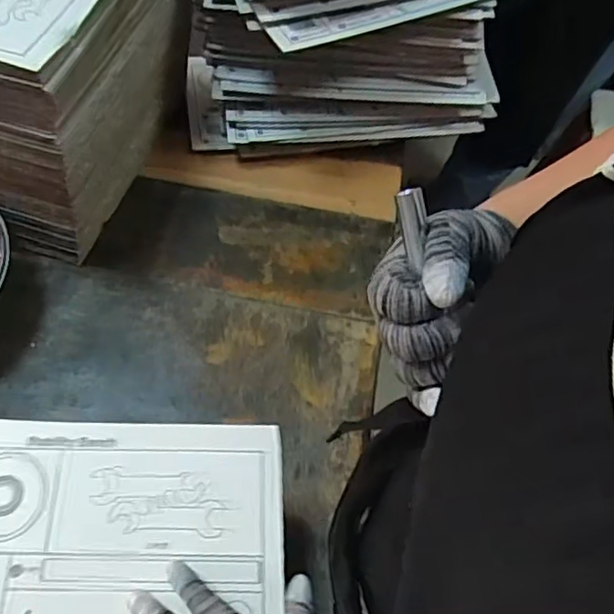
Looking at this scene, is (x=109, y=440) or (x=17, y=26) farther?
(x=17, y=26)

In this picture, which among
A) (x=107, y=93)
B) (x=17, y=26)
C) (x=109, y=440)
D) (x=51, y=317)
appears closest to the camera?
(x=109, y=440)

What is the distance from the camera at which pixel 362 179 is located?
919 mm

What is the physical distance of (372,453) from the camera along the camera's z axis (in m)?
0.47

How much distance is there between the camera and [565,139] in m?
1.50

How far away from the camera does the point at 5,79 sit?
1.806 feet

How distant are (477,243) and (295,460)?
1.286 feet

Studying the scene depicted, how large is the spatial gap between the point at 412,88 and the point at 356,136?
10.0 cm

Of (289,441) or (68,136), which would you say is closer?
(68,136)

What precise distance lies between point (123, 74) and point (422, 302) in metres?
0.54

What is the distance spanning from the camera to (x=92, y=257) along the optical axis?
79.8 centimetres

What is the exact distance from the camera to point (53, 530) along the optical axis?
46.5 centimetres

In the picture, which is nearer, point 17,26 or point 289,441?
point 17,26

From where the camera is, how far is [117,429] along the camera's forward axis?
0.52 meters

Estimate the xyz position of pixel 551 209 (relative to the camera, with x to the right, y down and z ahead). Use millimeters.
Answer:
(112, -45, 301)

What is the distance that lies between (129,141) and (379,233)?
36.9 centimetres

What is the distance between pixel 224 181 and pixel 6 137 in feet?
1.14

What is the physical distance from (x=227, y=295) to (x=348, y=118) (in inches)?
13.05

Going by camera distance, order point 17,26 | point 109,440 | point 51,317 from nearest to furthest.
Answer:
point 109,440, point 17,26, point 51,317

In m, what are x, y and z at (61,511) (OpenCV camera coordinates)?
(-0.210, 0.173, 0.476)

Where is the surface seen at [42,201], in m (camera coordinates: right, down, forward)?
(-0.327, -0.127, 0.697)

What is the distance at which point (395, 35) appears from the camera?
0.85 meters

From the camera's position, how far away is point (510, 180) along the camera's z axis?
5.008 feet
